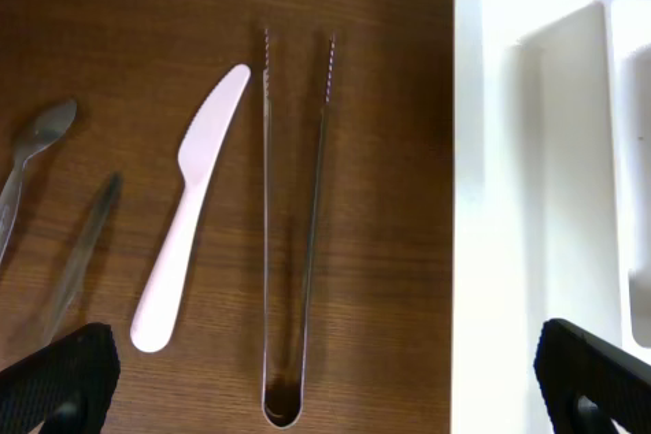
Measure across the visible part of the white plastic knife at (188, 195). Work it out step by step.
True size ≈ 16.4 cm
Endpoints: (142, 351), (225, 75)
Apparent size = √((225 - 142)² + (351 - 75)²) = 288 px
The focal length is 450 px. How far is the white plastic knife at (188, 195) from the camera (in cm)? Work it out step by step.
Depth = focal length · true size / apparent size = 450 · 16.4 / 288 = 25.6 cm
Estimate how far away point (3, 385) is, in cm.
6.6
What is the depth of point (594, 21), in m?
0.258
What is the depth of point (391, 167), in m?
0.275
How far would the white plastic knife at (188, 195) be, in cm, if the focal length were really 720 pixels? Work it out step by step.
Depth = focal length · true size / apparent size = 720 · 16.4 / 288 = 41.0 cm
